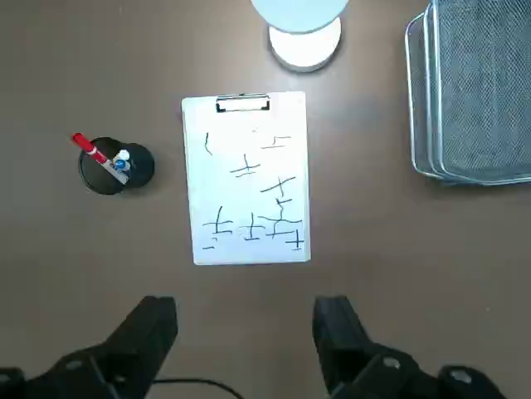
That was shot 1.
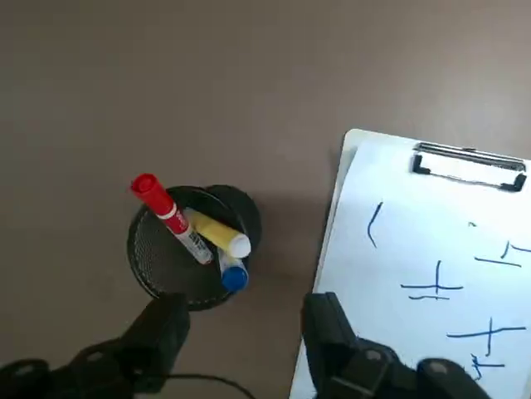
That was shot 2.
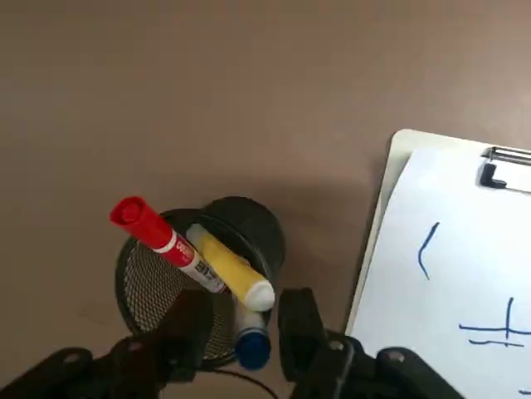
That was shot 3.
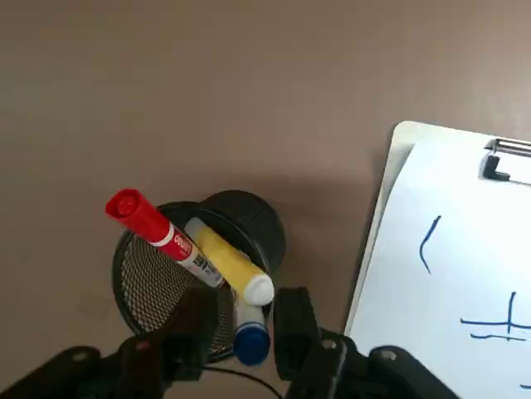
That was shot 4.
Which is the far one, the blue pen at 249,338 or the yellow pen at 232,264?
The yellow pen.
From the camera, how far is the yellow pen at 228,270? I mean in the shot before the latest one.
168 mm.
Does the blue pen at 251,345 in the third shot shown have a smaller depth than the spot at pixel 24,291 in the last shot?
Yes.
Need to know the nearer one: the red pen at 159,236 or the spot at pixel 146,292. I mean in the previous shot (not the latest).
The red pen at 159,236.
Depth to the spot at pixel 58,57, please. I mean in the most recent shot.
267 mm.
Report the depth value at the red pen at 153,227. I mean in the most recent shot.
150 mm.
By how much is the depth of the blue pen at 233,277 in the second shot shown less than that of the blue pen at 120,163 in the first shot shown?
305 mm.
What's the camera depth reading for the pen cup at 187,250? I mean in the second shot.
280 mm.
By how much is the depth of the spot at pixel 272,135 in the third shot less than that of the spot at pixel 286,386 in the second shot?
80 mm.
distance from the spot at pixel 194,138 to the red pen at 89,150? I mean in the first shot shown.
173 mm.
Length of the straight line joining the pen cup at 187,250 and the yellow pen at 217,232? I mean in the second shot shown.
71 mm.
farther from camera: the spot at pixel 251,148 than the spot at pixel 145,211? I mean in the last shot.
Yes.
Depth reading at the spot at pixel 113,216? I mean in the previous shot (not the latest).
138 mm.
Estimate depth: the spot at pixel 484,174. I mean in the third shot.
225 mm.
